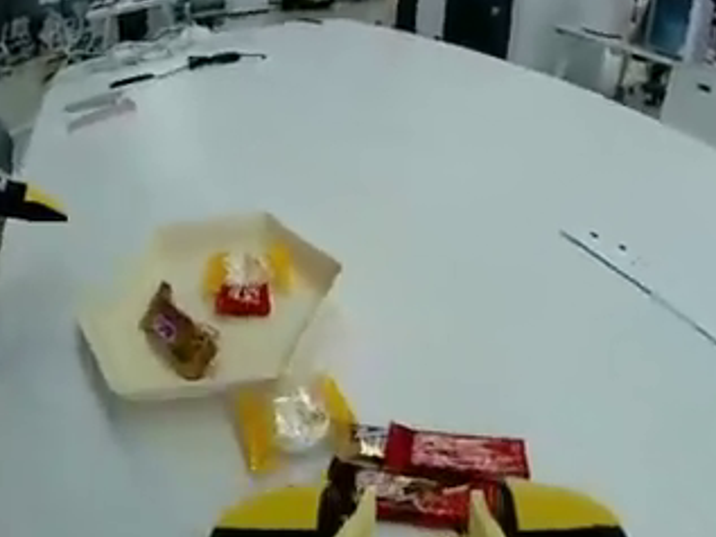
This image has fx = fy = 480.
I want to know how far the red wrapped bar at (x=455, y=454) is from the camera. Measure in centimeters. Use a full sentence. Along the camera's viewing axis, the red wrapped bar at (x=455, y=454) is 26 centimeters out.
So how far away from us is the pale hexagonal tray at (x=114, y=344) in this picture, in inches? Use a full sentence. Along the camera's viewing axis, the pale hexagonal tray at (x=114, y=344) is 13 inches out.
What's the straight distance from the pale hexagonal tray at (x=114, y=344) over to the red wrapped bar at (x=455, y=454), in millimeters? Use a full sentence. Taking depth into account, the pale hexagonal tray at (x=114, y=344) and the red wrapped bar at (x=455, y=454) are 268 millimeters apart.
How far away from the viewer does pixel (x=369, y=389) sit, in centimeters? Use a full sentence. The distance between the lens and pixel (x=369, y=389) is 32 centimeters.
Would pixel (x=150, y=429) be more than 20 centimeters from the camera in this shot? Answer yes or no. Yes
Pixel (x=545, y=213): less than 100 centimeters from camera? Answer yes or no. Yes
